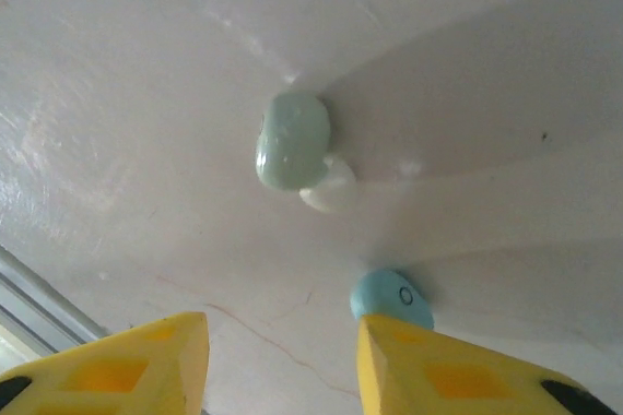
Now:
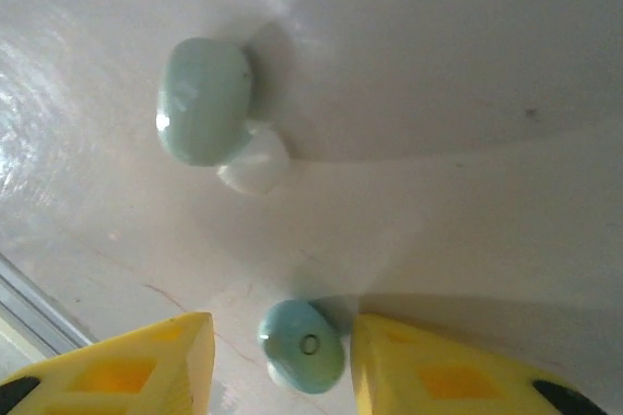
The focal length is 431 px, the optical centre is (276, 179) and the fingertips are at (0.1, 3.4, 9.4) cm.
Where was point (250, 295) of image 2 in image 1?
[309, 303]
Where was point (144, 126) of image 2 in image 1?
[230, 164]
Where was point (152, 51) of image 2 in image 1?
[241, 104]
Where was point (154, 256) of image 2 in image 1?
[218, 276]
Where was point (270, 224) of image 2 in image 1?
[334, 237]
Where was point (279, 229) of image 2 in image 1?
[342, 241]
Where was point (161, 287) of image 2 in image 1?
[222, 305]
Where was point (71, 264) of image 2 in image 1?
[128, 291]
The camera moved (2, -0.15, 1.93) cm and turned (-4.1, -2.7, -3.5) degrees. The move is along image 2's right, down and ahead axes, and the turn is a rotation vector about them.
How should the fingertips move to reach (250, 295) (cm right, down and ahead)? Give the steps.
In image 1: (309, 303)
Lens distortion: small
With the camera's turn undone = (309, 303) rotated by (4.1, 2.7, 3.5) degrees = (322, 273)
Disparity in x = 322 − 250 = 72 px
Pixels from centre = 322 − 276 = 46 px
Depth = (focal length × move right − pixels from centre × move ahead) ÷ disparity = (431 × 2 − 46 × 1.93) ÷ 72 = (862 − 88.78) ÷ 72 = 773.22 ÷ 72 = 10.7 cm
Right of the camera = (x − centre x) × depth ÷ focal length = (250 − 276) × 10.7 ÷ 431 = -0.6 cm
Down from the camera = (y − centre y) × depth ÷ focal length = (295 − 179) × 10.7 ÷ 431 = 2.9 cm
Offset = (right, down, depth) − fingertips = (-0.6, 2.9, 10.7) − (0.1, 3.4, 9.4) = (-0.7, -0.5, 1.3) cm
Between the fingers? maybe
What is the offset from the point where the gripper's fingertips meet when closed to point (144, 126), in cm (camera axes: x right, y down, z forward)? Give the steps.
In image 1: (230, 164)
Lens distortion: small
With the camera's turn undone = (230, 164) rotated by (4.1, 2.7, 3.5) degrees = (252, 131)
Disparity in x = 252 − 144 = 108 px
Pixels from centre = 252 − 276 = -24 px
Depth = (focal length × move right − pixels from centre × move ahead) ÷ disparity = (431 × 2 − (-24) × 1.93) ÷ 108 = (862 − (-46.32)) ÷ 108 = 908.32 ÷ 108 = 8.4 cm
Right of the camera = (x − centre x) × depth ÷ focal length = (144 − 276) × 8.4 ÷ 431 = -2.6 cm
Down from the camera = (y − centre y) × depth ÷ focal length = (126 − 179) × 8.4 ÷ 431 = -1.0 cm
Offset = (right, down, depth) − fingertips = (-2.6, -1.0, 8.4) − (0.1, 3.4, 9.4) = (-2.7, -4.4, -1.0) cm
Between the fingers? no
